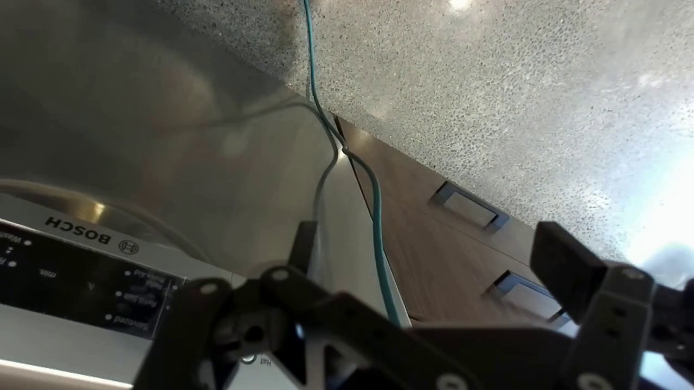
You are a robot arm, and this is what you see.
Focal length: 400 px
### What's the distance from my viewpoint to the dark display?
221 millimeters.

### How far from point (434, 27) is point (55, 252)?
891 millimeters.

